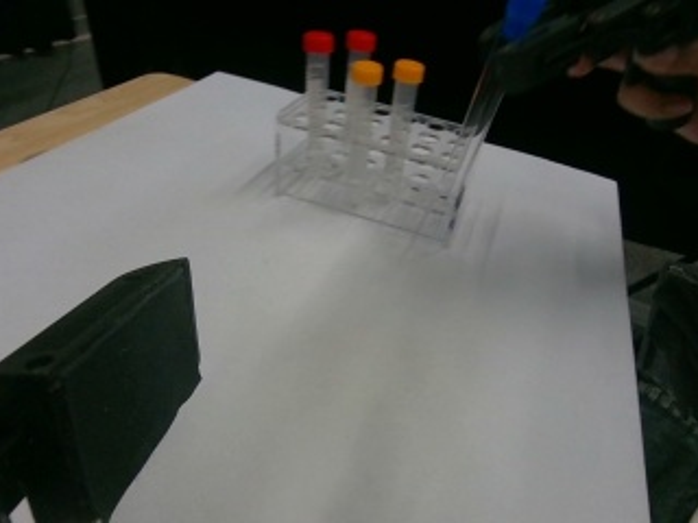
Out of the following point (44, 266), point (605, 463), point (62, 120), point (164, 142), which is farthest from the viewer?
point (62, 120)

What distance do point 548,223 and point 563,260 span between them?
5.3 cm

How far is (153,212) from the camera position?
1.231ft

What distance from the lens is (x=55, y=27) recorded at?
2184 mm

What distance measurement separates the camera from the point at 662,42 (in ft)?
0.67

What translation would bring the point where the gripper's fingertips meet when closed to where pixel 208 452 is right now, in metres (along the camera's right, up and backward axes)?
(-0.084, -0.085, -0.119)

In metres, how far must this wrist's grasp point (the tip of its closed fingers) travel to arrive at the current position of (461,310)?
0.22

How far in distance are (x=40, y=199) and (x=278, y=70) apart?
35.82 inches

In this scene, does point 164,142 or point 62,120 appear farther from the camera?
point 62,120

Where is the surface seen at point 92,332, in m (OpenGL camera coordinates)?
(-0.034, -0.010, -0.065)

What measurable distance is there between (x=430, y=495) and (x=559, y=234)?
10.81 inches

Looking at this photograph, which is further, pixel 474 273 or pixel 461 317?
pixel 474 273

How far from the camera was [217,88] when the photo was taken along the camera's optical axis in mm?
578

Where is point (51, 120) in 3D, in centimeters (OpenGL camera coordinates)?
(-31.3, 14.8, -51.1)

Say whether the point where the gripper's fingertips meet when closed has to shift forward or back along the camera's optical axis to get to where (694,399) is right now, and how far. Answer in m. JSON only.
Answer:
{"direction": "back", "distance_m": 0.038}

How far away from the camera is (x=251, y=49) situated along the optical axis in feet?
3.89

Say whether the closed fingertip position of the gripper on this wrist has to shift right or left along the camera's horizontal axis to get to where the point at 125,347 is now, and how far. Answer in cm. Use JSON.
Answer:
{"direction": "left", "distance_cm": 4.8}

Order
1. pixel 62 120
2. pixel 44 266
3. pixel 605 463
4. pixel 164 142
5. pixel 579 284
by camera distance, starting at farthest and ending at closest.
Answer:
1. pixel 62 120
2. pixel 164 142
3. pixel 579 284
4. pixel 44 266
5. pixel 605 463

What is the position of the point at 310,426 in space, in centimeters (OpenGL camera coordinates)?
(-1.9, -8.5, -24.6)

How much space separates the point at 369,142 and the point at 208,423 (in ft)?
0.74

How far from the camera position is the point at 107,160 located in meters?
0.43

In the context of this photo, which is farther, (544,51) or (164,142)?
(164,142)

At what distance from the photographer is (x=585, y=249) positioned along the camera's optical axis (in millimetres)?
396

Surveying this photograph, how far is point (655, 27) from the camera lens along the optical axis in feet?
0.65

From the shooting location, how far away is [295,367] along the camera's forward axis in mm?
274

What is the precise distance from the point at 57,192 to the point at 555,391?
0.39 m

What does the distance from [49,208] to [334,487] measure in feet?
0.99
